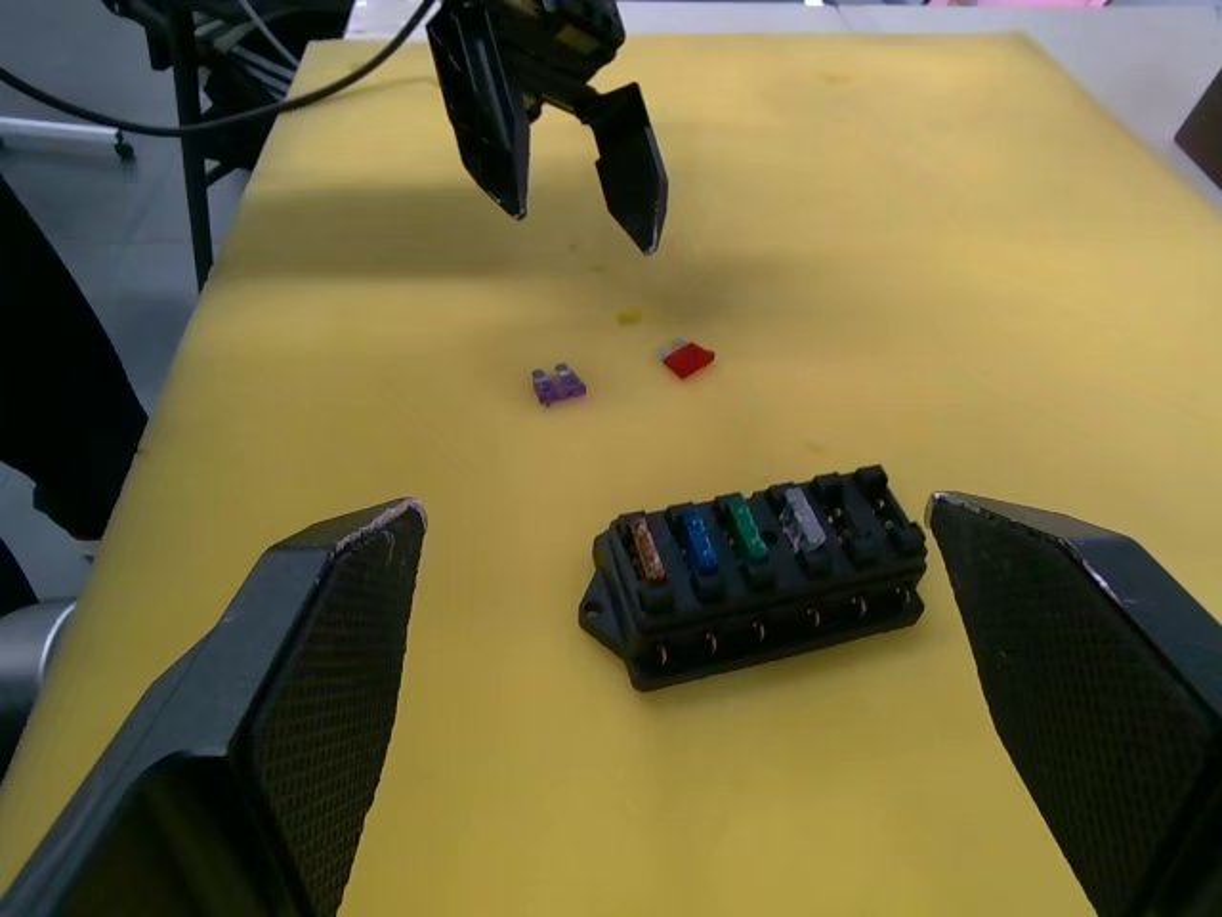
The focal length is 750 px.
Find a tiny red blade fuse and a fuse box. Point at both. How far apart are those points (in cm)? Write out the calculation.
Tiny red blade fuse: pixel (642, 543), depth ≈ 20.6 cm
Fuse box: pixel (736, 581), depth ≈ 20.9 cm
Difference across the image ≈ 2.9 cm
Depth difference = 20.9 - 20.6 = 0.3 cm
Straight-line distance = sqrt(difference across the image^2 + depth difference^2) = sqrt(2.9^2 + 0.3^2) = 2.9 cm
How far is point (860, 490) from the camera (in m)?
0.230
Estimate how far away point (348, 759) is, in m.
0.074
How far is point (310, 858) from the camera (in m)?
0.066
